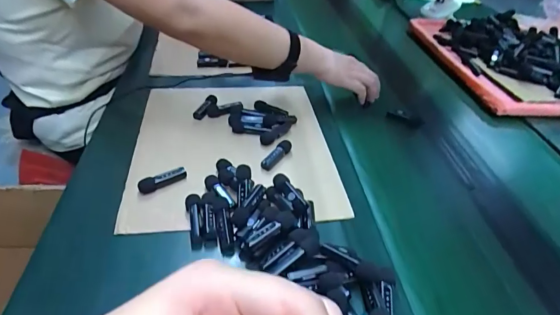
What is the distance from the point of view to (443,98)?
1239mm

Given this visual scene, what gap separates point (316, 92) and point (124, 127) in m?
0.379

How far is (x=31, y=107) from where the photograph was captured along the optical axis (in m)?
0.776

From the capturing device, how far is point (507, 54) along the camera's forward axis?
0.866 metres

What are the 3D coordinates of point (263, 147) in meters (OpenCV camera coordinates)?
(-0.027, -0.017, 0.595)

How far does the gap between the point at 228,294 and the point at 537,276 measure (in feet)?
1.969

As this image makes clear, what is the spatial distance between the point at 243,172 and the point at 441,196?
314 mm

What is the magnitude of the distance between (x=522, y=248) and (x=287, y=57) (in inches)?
18.87

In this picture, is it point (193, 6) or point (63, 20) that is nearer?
point (193, 6)

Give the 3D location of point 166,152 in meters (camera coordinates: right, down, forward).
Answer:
(-0.196, -0.009, 0.633)

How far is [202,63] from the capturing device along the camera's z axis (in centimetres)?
81.5

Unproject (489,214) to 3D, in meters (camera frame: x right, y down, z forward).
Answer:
(0.327, 0.088, 0.577)

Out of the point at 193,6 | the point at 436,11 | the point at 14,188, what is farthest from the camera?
the point at 436,11

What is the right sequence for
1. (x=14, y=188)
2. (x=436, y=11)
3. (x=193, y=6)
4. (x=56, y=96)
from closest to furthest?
(x=193, y=6) < (x=14, y=188) < (x=56, y=96) < (x=436, y=11)

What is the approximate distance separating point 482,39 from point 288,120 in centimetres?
61.0

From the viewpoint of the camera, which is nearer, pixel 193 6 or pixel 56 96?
pixel 193 6

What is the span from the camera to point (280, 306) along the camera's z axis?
0.113 m

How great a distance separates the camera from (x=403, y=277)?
0.513m

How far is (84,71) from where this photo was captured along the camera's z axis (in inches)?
29.27

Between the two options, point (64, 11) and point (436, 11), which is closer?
point (64, 11)

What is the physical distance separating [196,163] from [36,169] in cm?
56.2

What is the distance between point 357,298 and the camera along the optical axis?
0.387 metres

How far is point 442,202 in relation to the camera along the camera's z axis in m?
0.566
